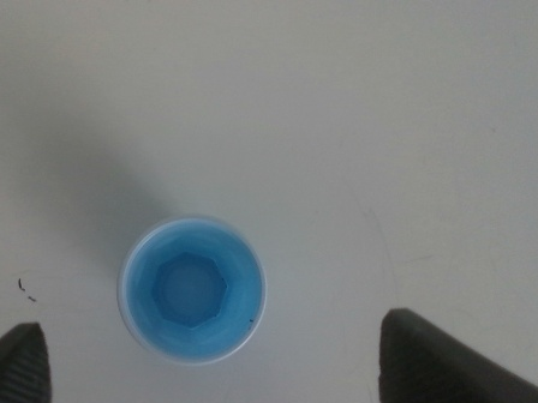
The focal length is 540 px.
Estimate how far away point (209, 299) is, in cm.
33.9
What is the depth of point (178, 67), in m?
0.363
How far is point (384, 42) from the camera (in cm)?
37.3
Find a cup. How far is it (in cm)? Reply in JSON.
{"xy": [191, 289], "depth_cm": 34.0}
